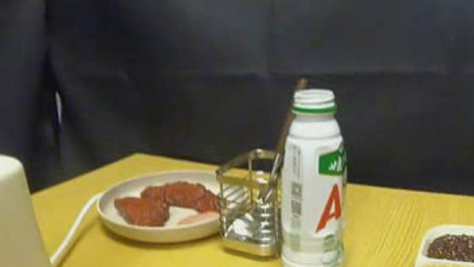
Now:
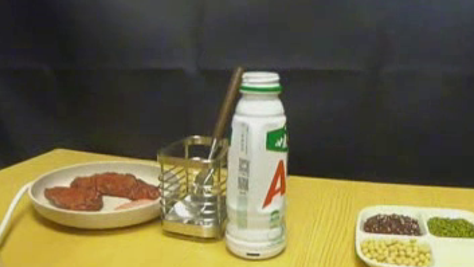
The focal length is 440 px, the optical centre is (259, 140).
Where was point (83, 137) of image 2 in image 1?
[162, 142]
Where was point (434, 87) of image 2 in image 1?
out of view
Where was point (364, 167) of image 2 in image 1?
[445, 176]
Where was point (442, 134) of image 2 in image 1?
out of view
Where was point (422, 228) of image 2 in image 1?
out of view
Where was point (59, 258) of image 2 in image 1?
out of view
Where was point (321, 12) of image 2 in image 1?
[397, 13]
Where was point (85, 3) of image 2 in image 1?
[158, 10]
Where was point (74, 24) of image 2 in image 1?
[149, 32]
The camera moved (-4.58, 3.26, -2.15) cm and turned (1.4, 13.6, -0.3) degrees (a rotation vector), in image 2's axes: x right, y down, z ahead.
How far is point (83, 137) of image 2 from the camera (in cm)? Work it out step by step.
Same point in image 1: (162, 142)
Lens distortion: too large to triangulate
Estimated depth: about 85.9 cm
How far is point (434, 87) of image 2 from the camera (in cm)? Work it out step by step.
Same point in image 1: out of view, so can't triangulate
Estimated depth: about 73.0 cm
